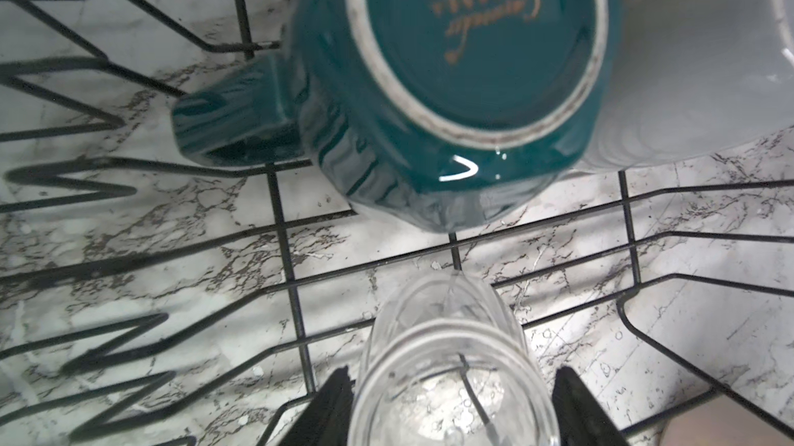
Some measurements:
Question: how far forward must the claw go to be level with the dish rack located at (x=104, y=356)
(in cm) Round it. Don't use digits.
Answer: five centimetres

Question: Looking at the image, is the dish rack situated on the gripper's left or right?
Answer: left

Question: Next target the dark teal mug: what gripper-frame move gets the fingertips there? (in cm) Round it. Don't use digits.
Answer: left by zero centimetres; up by eight centimetres; back by zero centimetres

